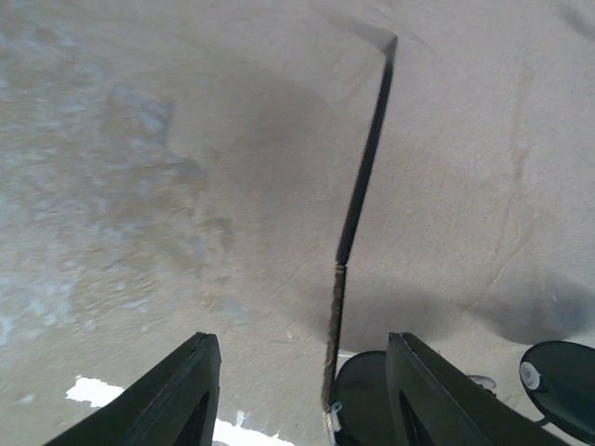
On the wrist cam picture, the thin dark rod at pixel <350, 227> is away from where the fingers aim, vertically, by 0.7 cm up.
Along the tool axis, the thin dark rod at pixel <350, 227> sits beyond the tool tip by 6.2 cm.
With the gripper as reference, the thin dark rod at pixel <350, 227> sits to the right.
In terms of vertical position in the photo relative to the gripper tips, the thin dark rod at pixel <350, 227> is further up.
